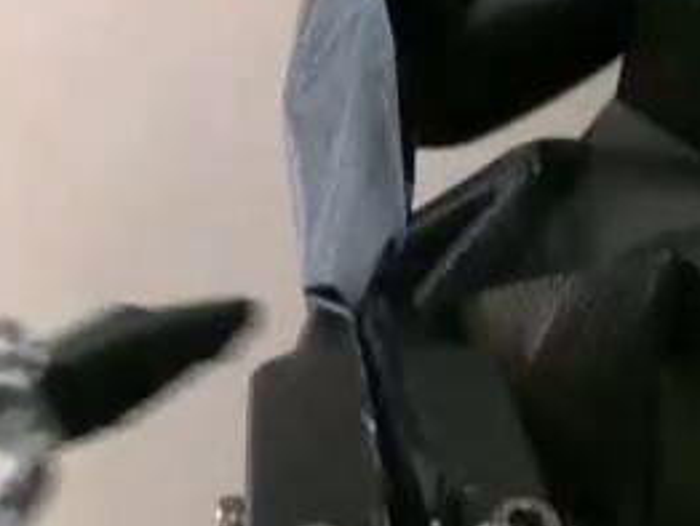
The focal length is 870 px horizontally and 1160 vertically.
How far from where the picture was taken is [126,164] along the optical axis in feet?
1.614

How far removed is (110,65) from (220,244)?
0.110 metres

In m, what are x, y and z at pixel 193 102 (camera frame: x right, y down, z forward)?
(-0.085, -0.065, 0.464)

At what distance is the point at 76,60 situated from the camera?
20.03 inches

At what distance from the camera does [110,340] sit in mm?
247

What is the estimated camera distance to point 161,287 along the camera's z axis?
482 millimetres

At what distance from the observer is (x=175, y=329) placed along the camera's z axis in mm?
247

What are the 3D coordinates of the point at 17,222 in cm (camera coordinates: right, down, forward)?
(-21.6, -2.0, 54.4)

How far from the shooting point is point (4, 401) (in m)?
0.229

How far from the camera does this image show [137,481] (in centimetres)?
49.8

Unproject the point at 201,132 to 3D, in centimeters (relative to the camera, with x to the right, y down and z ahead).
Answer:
(-8.1, -5.3, 46.2)

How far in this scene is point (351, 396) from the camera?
0.393 feet

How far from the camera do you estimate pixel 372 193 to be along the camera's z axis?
152 mm
